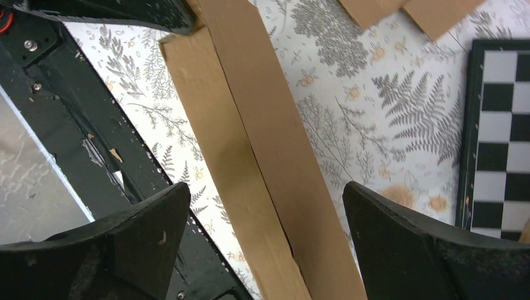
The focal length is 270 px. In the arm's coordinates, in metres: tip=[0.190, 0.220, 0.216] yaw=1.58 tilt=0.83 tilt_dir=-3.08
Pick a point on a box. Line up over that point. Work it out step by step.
Box: at (221, 60)
Going straight down, the gripper lands at: (266, 185)
Error right in the image: about -0.024 m
Error up in the image: about 0.069 m
Image right, in the arm's axes = (cos(yaw), sin(yaw)) = (cos(1.58), sin(1.58)) = (-0.009, 1.000)
Image up, in the arm's axes = (-sin(yaw), cos(yaw)) = (-1.000, -0.009)
Move = error right * image right + error up * image up = -0.024 * (-0.009, 1.000) + 0.069 * (-1.000, -0.009) = (-0.069, -0.025) m
New position = tip + move = (0.190, 0.220) + (-0.069, -0.025) = (0.121, 0.195) m
Length of the move = sqrt((-0.069)^2 + (-0.025)^2) = 0.073 m
Lined up before the move (within 0.02 m)? 0.073 >= 0.02, so no
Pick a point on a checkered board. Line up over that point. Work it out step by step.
Checkered board: at (494, 189)
Going straight down, the gripper lands at: (266, 185)
Error right in the image: about 0.263 m
Error up in the image: about -0.036 m
Image right, in the arm's axes = (cos(yaw), sin(yaw)) = (cos(1.58), sin(1.58)) = (-0.009, 1.000)
Image up, in the arm's axes = (-sin(yaw), cos(yaw)) = (-1.000, -0.009)
Move = error right * image right + error up * image up = 0.263 * (-0.009, 1.000) + (-0.036) * (-1.000, -0.009) = (0.034, 0.263) m
New position = tip + move = (0.190, 0.220) + (0.034, 0.263) = (0.224, 0.483) m
Length of the move = sqrt(0.034^2 + 0.263^2) = 0.265 m
Lined up before the move (within 0.02 m)? 0.265 >= 0.02, so no
